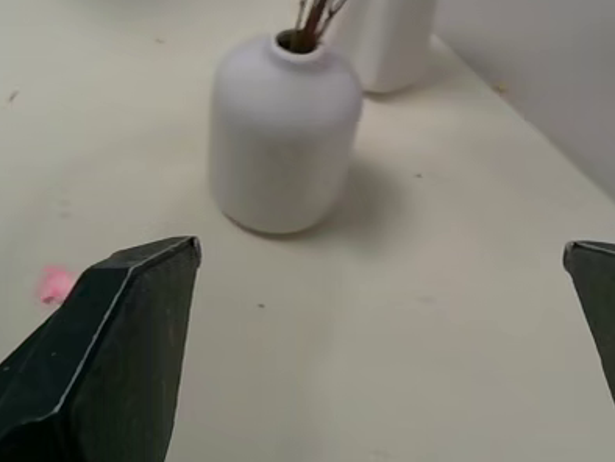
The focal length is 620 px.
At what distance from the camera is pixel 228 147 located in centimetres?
28.8

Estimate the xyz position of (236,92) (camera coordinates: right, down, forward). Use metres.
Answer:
(-0.031, -0.061, 0.270)

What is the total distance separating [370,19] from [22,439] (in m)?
0.342

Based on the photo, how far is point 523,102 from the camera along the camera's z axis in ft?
1.428

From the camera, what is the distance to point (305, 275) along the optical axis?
1.023ft

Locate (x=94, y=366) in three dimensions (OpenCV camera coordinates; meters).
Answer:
(-0.022, 0.014, 0.064)

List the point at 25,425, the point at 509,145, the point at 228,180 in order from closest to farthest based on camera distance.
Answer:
1. the point at 25,425
2. the point at 228,180
3. the point at 509,145

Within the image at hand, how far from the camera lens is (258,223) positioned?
313 millimetres

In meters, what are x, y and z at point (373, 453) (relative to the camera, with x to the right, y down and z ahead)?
(0.028, 0.092, 0.260)

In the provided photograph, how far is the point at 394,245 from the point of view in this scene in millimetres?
332

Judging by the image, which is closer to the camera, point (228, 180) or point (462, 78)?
point (228, 180)

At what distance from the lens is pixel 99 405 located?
2.55 inches

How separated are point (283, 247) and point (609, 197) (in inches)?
8.69

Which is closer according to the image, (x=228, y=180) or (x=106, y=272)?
(x=106, y=272)

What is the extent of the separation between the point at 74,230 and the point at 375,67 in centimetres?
20.3

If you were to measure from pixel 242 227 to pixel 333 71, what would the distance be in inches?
3.80

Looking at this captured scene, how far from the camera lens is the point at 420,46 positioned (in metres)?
0.388

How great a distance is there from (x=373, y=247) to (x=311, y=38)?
0.117 meters

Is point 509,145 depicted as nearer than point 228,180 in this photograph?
No

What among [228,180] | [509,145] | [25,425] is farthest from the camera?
[509,145]

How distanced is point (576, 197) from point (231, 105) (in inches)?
9.28

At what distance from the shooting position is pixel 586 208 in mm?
379

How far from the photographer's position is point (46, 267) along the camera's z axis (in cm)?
28.8
